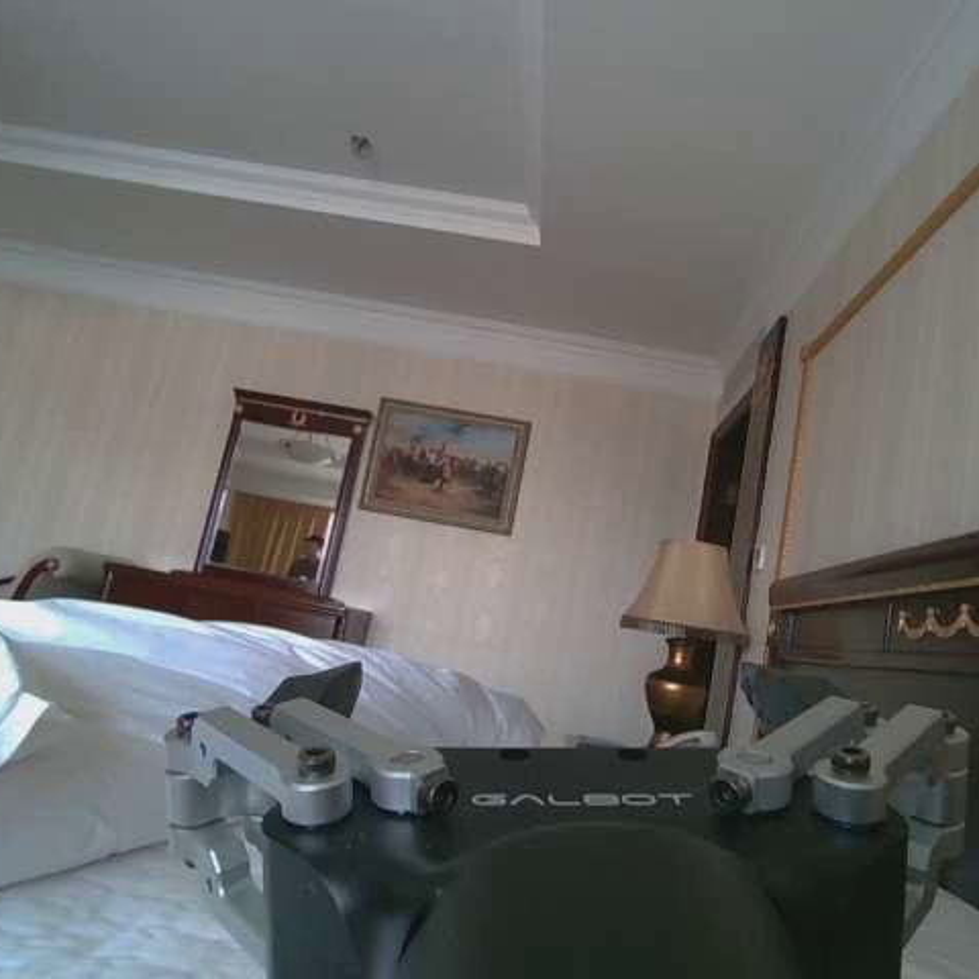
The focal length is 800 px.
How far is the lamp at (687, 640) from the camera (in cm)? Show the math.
Physical size ~ 55.9 cm
Opposite edges: (662, 544), (705, 709)
Size in the image = sqrt((705 - 662)**2 + (709 - 544)**2) = 171 px
Depth = focal length * physical size / size in the image = 800 * 55.9 / 171 = 261.5 cm
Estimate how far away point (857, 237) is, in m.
2.287
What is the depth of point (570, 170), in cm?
275.0
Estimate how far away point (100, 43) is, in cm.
272.0
